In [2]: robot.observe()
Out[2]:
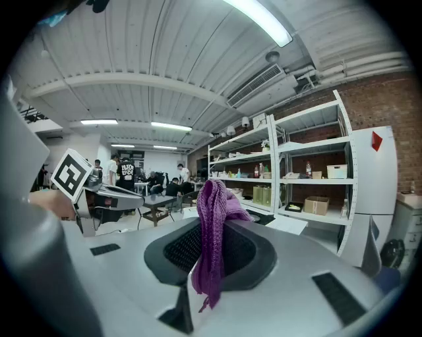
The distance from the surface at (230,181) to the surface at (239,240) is 3.09m.
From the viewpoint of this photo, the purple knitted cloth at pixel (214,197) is 0.10m away.
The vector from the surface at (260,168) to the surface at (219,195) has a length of 1.73m.
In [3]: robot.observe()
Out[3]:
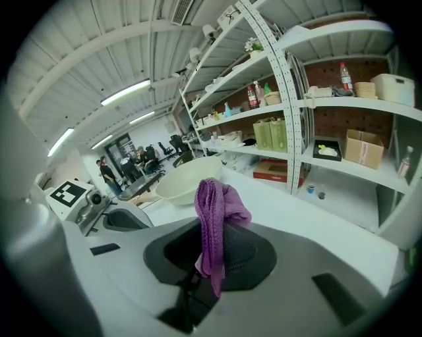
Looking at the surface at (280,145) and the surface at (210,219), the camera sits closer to the surface at (210,219).
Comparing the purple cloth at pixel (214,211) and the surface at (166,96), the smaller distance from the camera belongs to the purple cloth at pixel (214,211).
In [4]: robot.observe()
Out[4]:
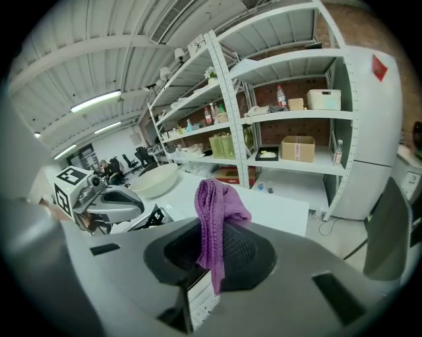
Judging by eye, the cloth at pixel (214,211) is 0.09m from the camera.
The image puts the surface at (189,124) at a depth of 1.46m.
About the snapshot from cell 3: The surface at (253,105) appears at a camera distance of 0.82m.
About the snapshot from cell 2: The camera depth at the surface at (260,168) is 1.62m.
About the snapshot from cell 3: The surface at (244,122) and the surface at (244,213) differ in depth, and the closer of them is the surface at (244,213).
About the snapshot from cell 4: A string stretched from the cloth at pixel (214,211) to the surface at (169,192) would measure 0.47m.
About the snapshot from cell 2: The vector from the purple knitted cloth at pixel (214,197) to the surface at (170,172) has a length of 6.23m.
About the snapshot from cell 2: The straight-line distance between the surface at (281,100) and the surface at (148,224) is 3.80m.
